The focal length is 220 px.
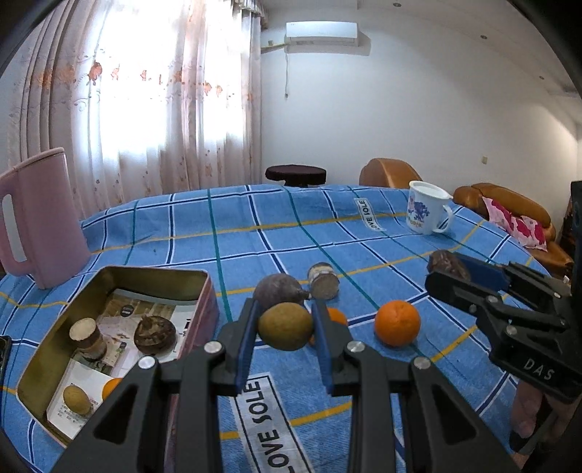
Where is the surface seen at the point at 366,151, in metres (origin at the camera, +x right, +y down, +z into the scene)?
(0.919, -1.092, 2.221)

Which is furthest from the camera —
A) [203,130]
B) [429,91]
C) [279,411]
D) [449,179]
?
[449,179]

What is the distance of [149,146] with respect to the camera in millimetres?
1001

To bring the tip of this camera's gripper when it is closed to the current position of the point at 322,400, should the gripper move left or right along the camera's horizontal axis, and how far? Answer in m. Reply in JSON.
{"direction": "right", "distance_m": 0.028}

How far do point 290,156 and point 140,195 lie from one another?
183.5 cm

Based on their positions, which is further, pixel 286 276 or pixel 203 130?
pixel 203 130

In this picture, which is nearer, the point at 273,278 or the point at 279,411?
the point at 279,411

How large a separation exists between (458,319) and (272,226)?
1.081 feet

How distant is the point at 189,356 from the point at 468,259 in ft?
0.61

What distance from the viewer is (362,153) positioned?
88.28 inches

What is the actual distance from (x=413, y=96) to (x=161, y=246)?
2795 millimetres

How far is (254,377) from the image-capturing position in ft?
0.51

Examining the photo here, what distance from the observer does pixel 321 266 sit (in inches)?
9.83

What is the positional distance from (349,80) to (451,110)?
51.45 inches

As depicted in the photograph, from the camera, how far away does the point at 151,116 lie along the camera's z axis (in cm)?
94.6

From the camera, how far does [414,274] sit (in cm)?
27.8

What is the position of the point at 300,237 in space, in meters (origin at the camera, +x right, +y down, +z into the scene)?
(0.026, -0.020, 0.375)

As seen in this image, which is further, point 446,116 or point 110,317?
point 446,116

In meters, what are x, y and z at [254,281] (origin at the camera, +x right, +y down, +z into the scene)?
(-0.037, 0.039, 0.268)

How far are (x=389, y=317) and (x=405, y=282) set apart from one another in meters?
0.11

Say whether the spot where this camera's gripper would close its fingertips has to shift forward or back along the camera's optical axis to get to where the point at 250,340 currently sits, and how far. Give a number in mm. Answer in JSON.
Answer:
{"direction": "back", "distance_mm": 39}

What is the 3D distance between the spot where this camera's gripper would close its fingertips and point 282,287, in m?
0.06

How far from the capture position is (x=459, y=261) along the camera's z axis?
12.2 cm

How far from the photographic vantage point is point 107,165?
752 millimetres

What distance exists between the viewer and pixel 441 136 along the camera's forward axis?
189.3 cm

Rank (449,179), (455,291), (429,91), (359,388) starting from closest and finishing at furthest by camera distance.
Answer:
(359,388), (455,291), (429,91), (449,179)

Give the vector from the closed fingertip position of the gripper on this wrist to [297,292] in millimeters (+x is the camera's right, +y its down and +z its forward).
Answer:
(11, 3, 61)
